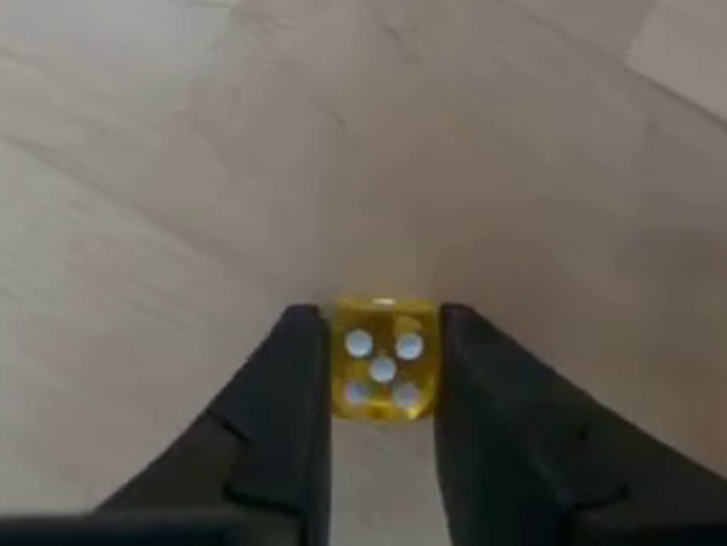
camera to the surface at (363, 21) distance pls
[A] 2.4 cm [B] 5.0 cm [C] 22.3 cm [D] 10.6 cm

D

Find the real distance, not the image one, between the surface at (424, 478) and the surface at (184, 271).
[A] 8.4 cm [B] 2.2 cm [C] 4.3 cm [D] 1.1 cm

C

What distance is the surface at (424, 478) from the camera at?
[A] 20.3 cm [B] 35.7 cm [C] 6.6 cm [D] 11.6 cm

D

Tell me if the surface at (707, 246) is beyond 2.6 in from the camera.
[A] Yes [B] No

A

